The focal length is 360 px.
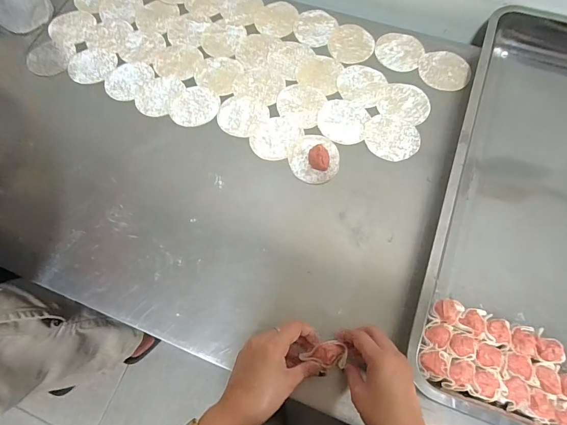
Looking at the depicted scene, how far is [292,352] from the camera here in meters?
0.423

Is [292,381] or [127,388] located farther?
[127,388]

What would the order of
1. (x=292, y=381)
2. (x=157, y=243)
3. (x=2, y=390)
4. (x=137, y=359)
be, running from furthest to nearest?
1. (x=137, y=359)
2. (x=2, y=390)
3. (x=157, y=243)
4. (x=292, y=381)

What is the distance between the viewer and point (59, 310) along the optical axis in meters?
0.614

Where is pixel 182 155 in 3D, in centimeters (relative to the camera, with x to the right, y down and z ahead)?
(-15.4, -8.6, 54.4)

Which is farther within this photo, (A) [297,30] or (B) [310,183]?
(A) [297,30]

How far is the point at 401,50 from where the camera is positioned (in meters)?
0.596

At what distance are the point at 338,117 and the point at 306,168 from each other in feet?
0.333

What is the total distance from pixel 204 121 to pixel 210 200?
0.137 meters

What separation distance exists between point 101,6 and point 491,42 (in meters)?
0.661

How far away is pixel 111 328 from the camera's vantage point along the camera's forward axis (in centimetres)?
77.4

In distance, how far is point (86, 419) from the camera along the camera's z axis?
111.3cm

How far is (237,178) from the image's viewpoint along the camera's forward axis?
530mm

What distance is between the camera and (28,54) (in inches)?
23.93

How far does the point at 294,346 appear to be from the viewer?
0.424m

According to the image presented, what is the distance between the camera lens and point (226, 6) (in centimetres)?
64.6

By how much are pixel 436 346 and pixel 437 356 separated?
0.037ft

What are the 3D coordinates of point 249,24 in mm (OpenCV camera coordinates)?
(-60, -331, 630)

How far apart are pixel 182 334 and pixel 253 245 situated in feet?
0.478

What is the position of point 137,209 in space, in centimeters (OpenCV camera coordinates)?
(-21.1, -0.4, 51.6)

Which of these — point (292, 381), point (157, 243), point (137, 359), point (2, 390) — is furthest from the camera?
point (137, 359)

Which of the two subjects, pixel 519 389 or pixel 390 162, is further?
pixel 390 162

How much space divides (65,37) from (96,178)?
288 millimetres
